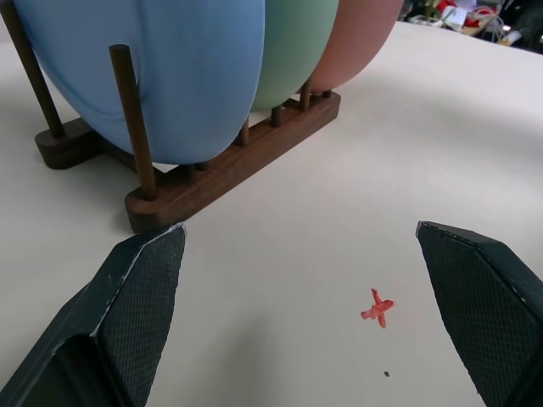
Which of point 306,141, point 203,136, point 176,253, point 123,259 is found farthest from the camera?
point 306,141

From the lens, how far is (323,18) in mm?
176

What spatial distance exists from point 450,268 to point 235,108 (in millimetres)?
105

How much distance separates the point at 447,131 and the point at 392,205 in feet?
0.47

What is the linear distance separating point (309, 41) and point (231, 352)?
16.1cm

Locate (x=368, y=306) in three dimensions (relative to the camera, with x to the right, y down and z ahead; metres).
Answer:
(0.048, 0.050, 0.163)

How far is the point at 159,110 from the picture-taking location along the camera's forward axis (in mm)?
149

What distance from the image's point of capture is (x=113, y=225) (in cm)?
18.9

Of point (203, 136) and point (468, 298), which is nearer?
point (468, 298)

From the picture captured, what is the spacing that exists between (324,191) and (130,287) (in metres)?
0.18

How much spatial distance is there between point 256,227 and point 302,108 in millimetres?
127

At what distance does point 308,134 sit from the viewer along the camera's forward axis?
0.28m

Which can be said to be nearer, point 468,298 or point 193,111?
point 468,298

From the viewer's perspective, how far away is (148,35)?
0.12 metres

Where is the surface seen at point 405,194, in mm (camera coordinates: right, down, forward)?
(95, -7, 234)

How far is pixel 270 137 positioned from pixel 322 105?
0.249 ft

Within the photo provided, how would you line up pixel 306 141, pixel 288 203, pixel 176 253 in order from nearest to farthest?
pixel 176 253, pixel 288 203, pixel 306 141

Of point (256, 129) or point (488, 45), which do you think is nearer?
point (256, 129)

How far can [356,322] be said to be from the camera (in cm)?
15.5

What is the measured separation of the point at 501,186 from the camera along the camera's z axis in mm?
252

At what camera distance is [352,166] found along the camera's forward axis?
255 mm

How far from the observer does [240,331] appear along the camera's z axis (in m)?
0.15

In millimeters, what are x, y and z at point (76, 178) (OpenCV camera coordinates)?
(-125, -17, 216)
